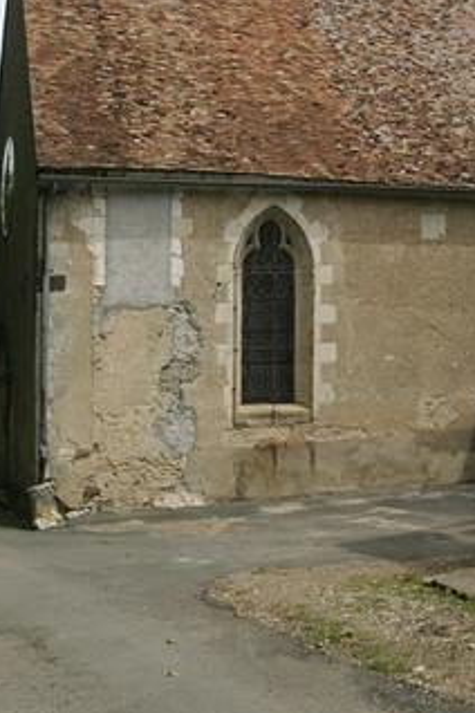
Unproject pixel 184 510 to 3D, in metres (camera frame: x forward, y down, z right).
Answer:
(13.76, 1.91, -0.66)

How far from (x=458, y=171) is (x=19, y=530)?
7.71 meters

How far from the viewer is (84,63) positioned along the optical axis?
14.6m

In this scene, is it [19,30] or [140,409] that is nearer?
[140,409]

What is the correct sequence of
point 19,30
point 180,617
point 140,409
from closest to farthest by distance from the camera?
point 180,617, point 140,409, point 19,30

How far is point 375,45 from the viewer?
16600 millimetres

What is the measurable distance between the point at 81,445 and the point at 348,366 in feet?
12.3

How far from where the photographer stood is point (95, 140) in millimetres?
13668

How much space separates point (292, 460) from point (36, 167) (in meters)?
5.11

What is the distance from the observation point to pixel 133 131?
13.9 m

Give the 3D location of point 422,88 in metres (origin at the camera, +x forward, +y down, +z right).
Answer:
(16.17, -4.16, 2.88)

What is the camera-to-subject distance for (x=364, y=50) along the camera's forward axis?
16.5 metres

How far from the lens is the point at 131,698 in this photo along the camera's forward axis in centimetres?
605

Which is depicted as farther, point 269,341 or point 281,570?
point 269,341

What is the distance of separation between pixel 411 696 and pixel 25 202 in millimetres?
10951

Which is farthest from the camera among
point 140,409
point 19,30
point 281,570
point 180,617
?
point 19,30

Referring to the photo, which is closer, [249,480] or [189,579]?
[189,579]

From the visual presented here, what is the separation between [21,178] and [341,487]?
21.6ft

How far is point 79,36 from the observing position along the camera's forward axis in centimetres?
1489

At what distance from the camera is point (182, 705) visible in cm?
589

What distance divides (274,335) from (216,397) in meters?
1.31

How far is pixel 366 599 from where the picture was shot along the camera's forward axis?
26.3 feet

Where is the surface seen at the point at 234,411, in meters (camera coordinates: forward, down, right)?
(14.27, 0.71, -0.04)
